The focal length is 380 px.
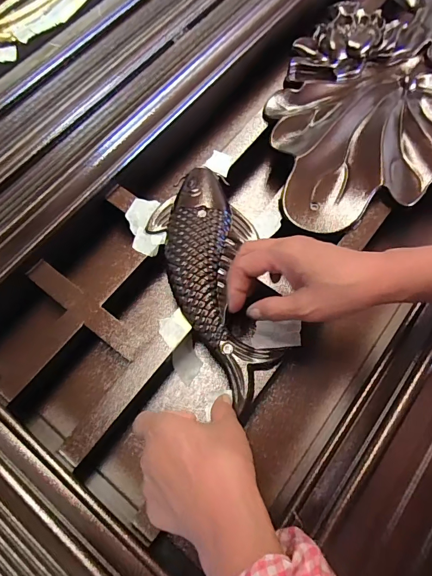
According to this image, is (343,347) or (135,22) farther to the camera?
(135,22)

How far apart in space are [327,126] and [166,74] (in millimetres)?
219

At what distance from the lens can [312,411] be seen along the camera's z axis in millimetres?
399

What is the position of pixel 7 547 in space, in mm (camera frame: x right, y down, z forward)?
(-166, 207, 303)

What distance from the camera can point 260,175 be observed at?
508mm

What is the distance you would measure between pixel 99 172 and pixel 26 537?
36.6 cm

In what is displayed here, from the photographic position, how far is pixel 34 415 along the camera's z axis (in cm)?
40.4

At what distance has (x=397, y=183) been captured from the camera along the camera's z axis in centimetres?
42.2

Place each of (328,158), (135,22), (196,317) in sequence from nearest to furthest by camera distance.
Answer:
1. (196,317)
2. (328,158)
3. (135,22)

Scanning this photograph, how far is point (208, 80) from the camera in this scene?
1.623ft

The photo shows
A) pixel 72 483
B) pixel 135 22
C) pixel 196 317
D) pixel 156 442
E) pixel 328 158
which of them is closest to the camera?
pixel 156 442

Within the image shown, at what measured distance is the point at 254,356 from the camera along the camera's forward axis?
36.9cm

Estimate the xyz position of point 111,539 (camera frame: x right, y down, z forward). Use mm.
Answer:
(-83, 200, 301)

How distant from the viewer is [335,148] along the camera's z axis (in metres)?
0.451

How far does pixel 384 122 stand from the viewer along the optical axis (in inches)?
18.44

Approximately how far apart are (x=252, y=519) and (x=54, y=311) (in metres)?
0.289

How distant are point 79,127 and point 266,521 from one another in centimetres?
45.9

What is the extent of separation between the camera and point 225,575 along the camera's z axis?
0.683 ft

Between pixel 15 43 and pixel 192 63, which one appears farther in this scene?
pixel 15 43

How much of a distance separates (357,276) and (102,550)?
0.951 ft

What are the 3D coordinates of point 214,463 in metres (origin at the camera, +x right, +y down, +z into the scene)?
(-0.001, 0.116, 0.252)

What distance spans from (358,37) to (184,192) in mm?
333
